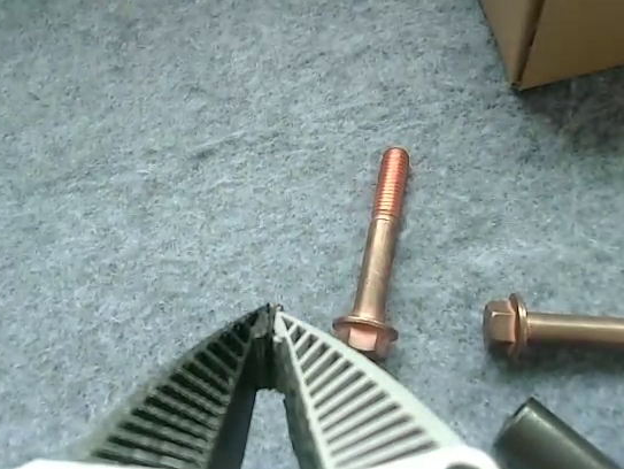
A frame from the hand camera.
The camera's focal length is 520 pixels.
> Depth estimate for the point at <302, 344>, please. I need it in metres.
0.112
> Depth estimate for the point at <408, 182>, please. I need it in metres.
0.187
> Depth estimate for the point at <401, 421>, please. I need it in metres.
0.089
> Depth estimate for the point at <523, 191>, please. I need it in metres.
0.176
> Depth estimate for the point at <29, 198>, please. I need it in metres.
0.223
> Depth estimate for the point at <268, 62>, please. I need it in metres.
0.222
